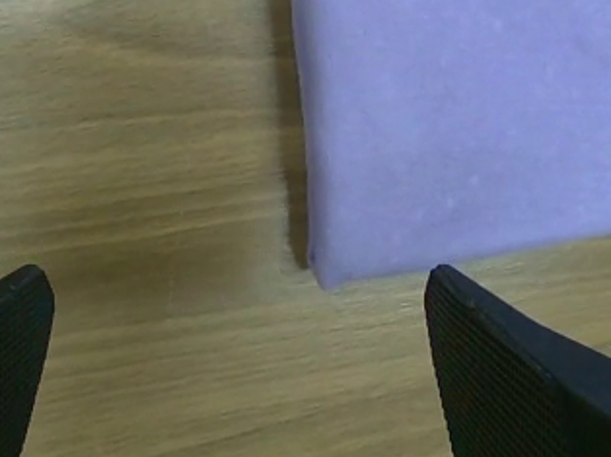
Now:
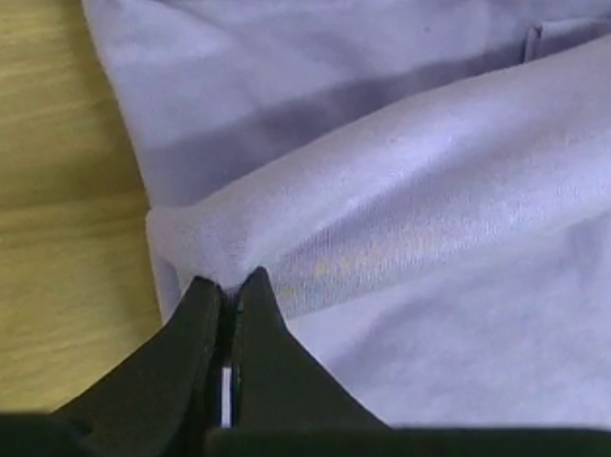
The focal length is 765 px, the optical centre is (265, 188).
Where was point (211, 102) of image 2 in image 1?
out of view
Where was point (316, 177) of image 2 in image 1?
out of view
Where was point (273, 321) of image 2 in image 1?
on the gripper
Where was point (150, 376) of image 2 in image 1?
on the gripper
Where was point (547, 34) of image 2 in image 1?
out of view
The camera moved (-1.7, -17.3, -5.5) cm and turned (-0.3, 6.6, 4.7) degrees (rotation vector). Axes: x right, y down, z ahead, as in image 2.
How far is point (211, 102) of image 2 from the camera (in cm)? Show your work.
Same point in image 1: out of view, so can't triangulate
Depth by eye ≈ 19.9 cm
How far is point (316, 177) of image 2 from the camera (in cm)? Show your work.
Same point in image 1: out of view, so can't triangulate
Depth by eye ≈ 15.7 cm
